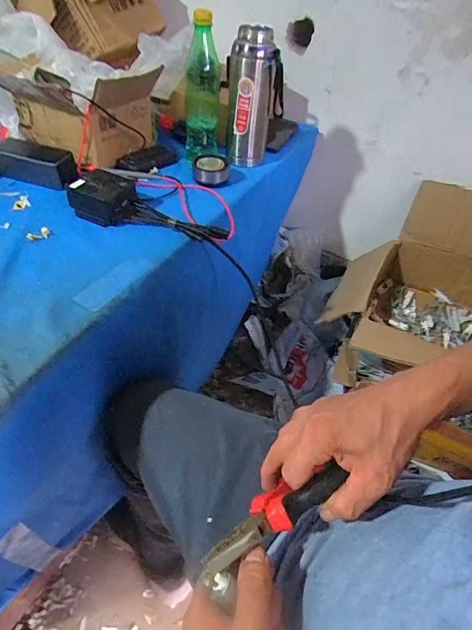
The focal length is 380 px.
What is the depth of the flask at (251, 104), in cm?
70.1
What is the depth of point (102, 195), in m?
0.57
